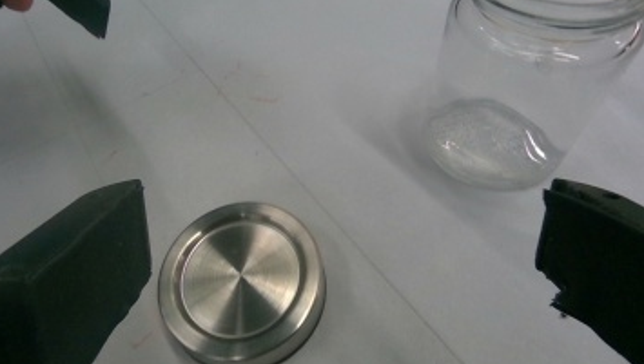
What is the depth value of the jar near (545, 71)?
157 millimetres
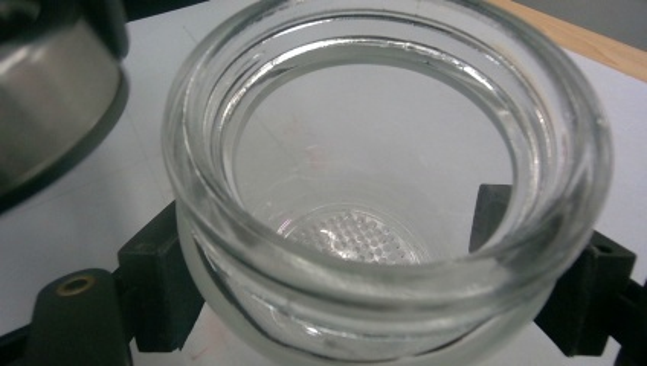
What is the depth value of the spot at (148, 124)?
284 millimetres
